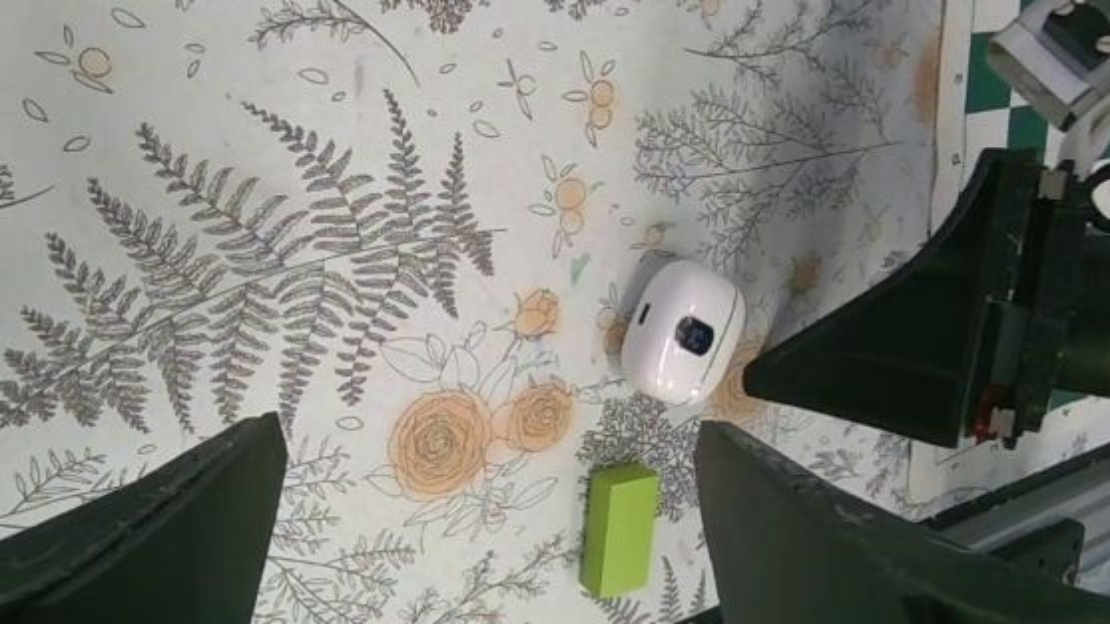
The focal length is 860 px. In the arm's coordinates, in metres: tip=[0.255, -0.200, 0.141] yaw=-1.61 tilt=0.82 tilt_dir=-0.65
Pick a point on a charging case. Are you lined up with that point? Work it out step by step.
Charging case: pixel (690, 310)
Spot straight below the gripper: (265, 304)
Offset right in the image: about 0.150 m
Offset up in the image: about -0.014 m
Image right, in the arm's axes = (cos(yaw), sin(yaw)) = (cos(-1.61), sin(-1.61)) = (-0.039, -0.999)
Image up, in the arm's axes = (-sin(yaw), cos(yaw)) = (0.999, -0.039)
Move = offset right * image right + offset up * image up = 0.150 * (-0.039, -0.999) + (-0.014) * (0.999, -0.039) = (-0.020, -0.149) m
Target = tip + move = (0.255, -0.200) + (-0.020, -0.149) = (0.235, -0.349) m
Distance to move = sqrt((-0.020)^2 + (-0.149)^2) = 0.150 m
Lined up (within 0.02 m)? 0.150 >= 0.02, so no
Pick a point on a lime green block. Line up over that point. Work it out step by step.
Lime green block: pixel (620, 487)
Spot straight below the gripper: (265, 304)
Offset right in the image: about 0.129 m
Offset up in the image: about -0.084 m
Image right, in the arm's axes = (cos(yaw), sin(yaw)) = (cos(-1.61), sin(-1.61)) = (-0.039, -0.999)
Image up, in the arm's axes = (-sin(yaw), cos(yaw)) = (0.999, -0.039)
Move = offset right * image right + offset up * image up = 0.129 * (-0.039, -0.999) + (-0.084) * (0.999, -0.039) = (-0.089, -0.126) m
Target = tip + move = (0.255, -0.200) + (-0.089, -0.126) = (0.166, -0.326) m
Distance to move = sqrt((-0.089)^2 + (-0.126)^2) = 0.154 m
Lined up to begin with (within 0.02 m)? 0.154 >= 0.02, so no
